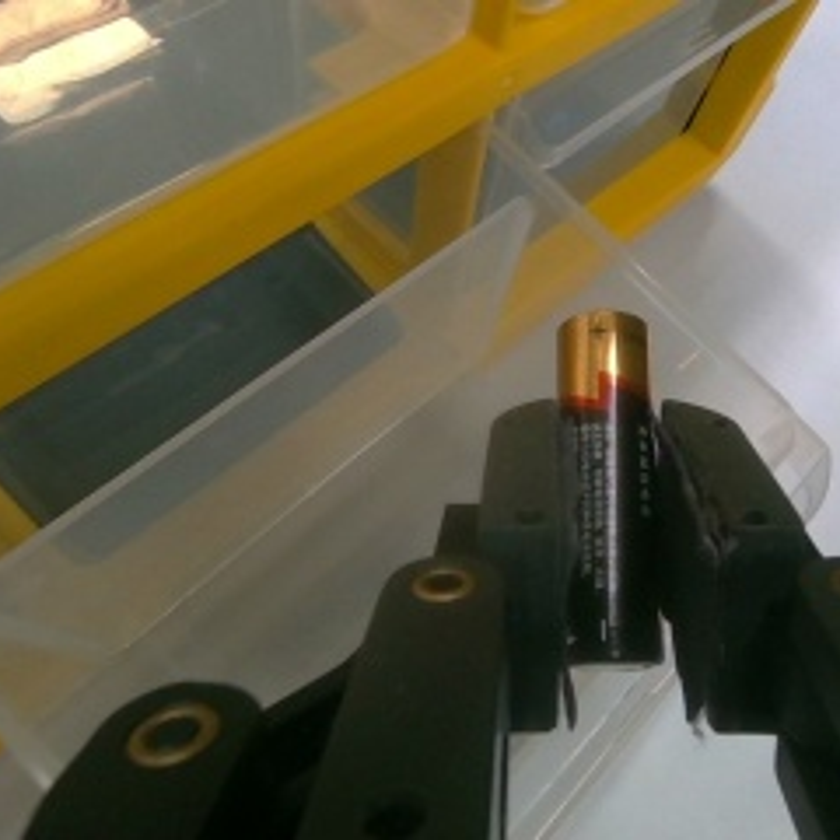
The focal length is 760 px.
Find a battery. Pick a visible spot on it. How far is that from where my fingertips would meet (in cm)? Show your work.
Where the fingertips would meet: pixel (600, 470), depth ≈ 11.4 cm
Battery: pixel (614, 638), depth ≈ 8.5 cm
Forward = object depth - fingertip depth = 8.5 - 11.4 = -2.9 cm
Right of the fingertips ≈ -0.1 cm
Down from the fingertips ≈ 1.7 cm
Distance = √(forward² + right² + down²) = √((-2.9)² + (-0.1)² + 1.7²) = 3.4 cm
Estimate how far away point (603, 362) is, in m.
0.091
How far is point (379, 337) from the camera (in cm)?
14.6
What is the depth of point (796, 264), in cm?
28.1
